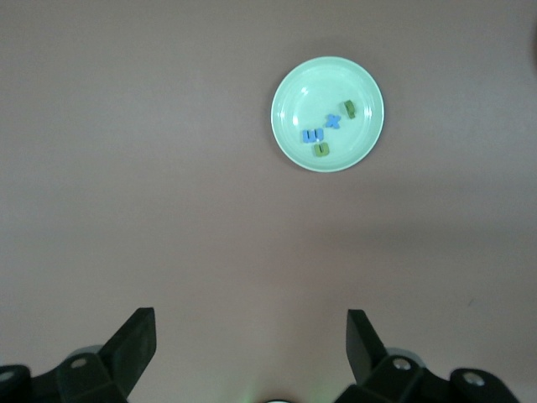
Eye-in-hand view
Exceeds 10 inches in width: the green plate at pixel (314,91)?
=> nope
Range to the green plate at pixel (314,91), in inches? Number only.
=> 23.4
